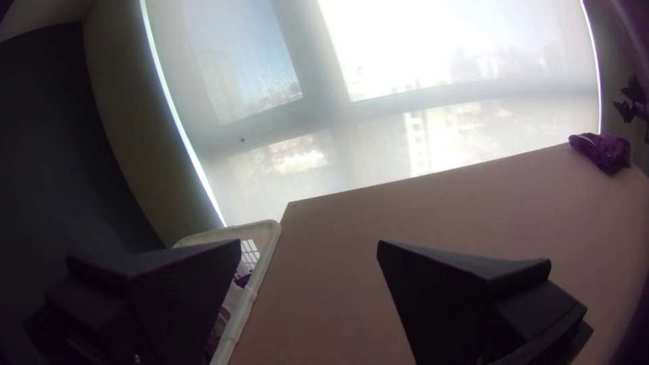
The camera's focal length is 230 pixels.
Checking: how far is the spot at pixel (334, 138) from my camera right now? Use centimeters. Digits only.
69.3
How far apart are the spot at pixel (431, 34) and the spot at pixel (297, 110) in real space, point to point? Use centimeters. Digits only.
47.8
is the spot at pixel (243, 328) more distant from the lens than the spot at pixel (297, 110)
no
